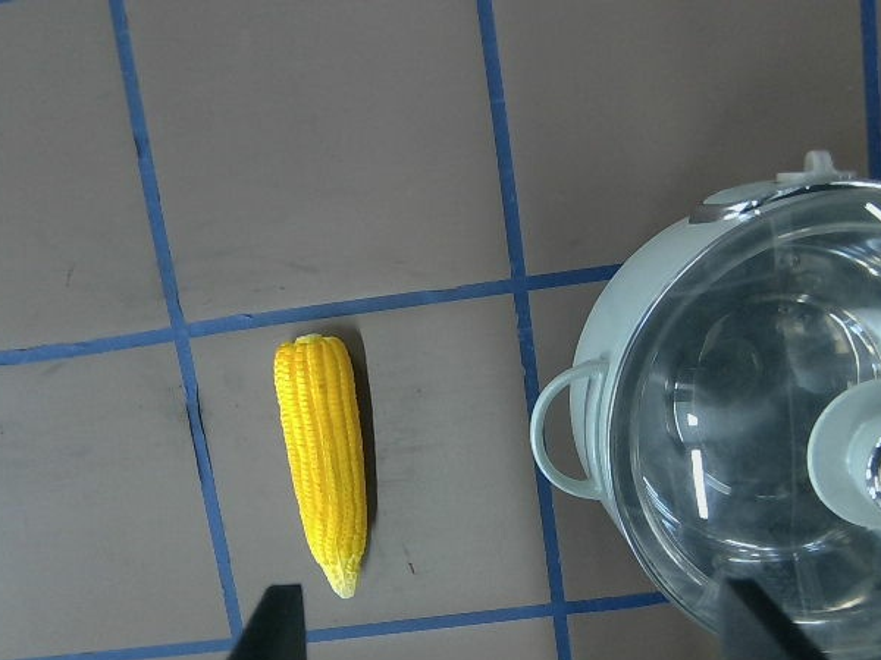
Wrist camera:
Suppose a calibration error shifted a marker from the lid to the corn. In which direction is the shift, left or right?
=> left
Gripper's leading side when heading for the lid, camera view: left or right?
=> right
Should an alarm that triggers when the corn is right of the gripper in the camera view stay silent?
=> yes
